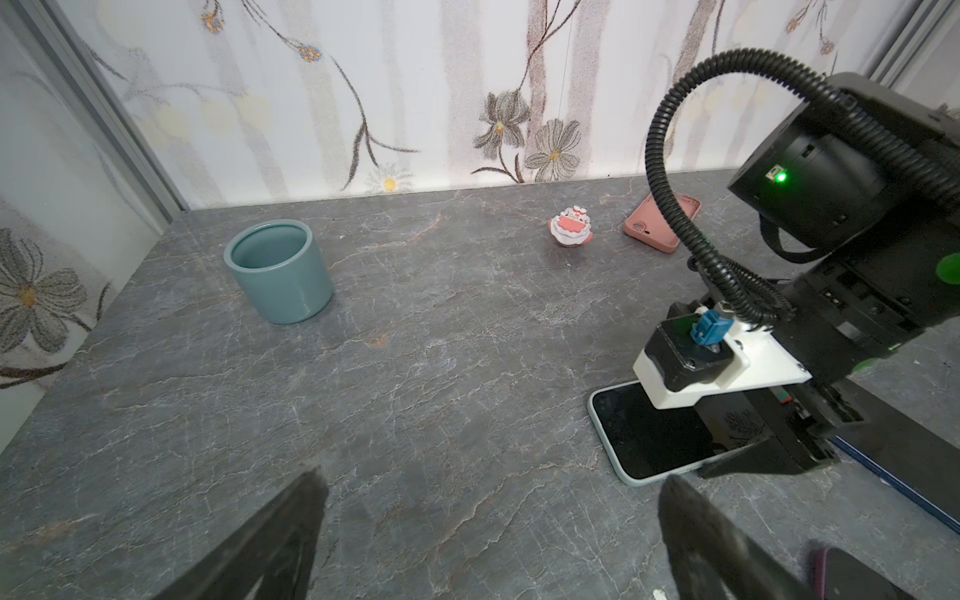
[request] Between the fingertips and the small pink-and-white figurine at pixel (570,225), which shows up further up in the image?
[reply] the small pink-and-white figurine at pixel (570,225)
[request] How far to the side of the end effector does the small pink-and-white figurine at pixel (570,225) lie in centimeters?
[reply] right by 10.7
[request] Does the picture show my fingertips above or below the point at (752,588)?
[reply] above
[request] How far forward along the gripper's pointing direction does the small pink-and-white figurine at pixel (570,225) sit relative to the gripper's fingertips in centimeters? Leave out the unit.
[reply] 35.7
